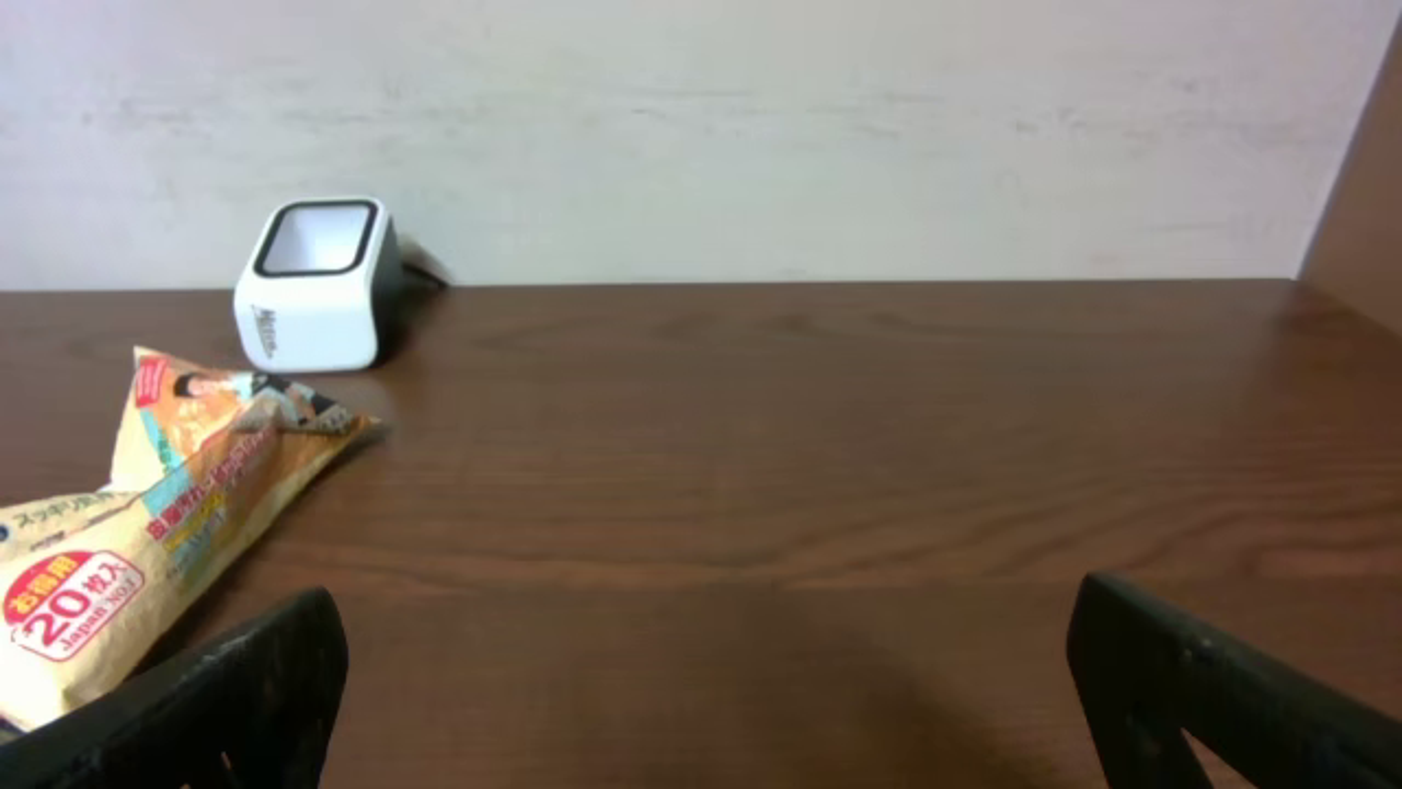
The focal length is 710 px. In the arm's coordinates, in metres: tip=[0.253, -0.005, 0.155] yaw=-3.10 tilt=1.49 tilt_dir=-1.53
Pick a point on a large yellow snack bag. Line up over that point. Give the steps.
Large yellow snack bag: at (115, 555)
Spot straight below the gripper: below the picture
Offset right in the picture ~ -0.220 m
Offset up in the picture ~ 0.134 m
Picture right, in the arm's axes = (cos(yaw), sin(yaw)) = (cos(-3.10), sin(-3.10)) = (-0.999, -0.042)
Picture up, in the arm's axes = (-sin(yaw), cos(yaw)) = (0.042, -0.999)
Move = offset right * picture right + offset up * picture up = -0.220 * (-0.999, -0.042) + 0.134 * (0.042, -0.999) = (0.225, -0.125) m
Target = tip + move = (0.253, -0.005) + (0.225, -0.125) = (0.478, -0.130) m
Length of the move = sqrt(0.225**2 + (-0.125)**2) = 0.257 m
Already lined up (within 0.02 m)? 0.257 >= 0.02, so no
